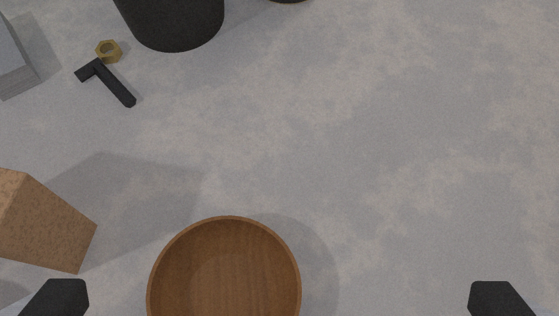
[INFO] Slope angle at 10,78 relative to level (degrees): 90
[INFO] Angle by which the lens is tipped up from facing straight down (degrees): 25
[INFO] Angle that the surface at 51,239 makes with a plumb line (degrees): 0
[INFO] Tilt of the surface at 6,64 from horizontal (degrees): 0
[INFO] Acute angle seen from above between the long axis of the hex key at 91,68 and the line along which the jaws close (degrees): 47
